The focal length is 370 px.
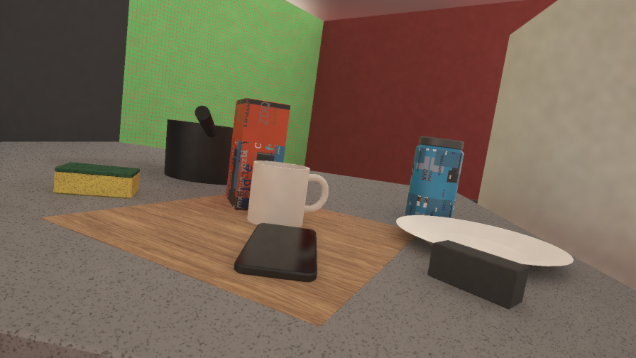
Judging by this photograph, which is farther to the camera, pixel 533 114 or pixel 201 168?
pixel 533 114

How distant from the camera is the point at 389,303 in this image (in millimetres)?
295

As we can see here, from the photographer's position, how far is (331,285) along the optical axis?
31.4cm

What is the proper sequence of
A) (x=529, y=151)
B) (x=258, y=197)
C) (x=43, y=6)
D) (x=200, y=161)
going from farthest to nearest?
(x=43, y=6) → (x=529, y=151) → (x=200, y=161) → (x=258, y=197)

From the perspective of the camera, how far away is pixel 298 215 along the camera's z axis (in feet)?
1.59

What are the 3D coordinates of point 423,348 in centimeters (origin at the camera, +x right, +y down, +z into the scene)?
(6.8, 10.9, 23.5)

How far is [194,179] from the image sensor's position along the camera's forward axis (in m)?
0.73

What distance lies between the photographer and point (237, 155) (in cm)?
55.2

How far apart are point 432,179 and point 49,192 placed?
22.46 inches

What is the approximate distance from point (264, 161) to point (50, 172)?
0.40 metres

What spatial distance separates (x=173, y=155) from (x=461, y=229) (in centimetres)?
55.7

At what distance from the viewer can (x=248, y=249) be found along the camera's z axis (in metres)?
0.35

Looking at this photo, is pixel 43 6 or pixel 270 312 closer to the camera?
pixel 270 312

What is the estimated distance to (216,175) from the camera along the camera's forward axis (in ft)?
2.40

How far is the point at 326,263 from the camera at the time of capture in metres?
0.37

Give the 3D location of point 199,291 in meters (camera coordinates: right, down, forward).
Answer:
(-0.088, 0.083, 0.270)

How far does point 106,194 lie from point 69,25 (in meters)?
0.85

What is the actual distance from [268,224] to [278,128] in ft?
0.52

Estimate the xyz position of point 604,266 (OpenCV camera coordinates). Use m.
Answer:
(0.459, 0.139, 0.586)

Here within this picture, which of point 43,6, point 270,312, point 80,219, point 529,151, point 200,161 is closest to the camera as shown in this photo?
point 270,312

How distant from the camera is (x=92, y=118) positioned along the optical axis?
1.22m

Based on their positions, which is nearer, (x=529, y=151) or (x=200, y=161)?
(x=200, y=161)

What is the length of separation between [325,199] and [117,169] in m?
0.31
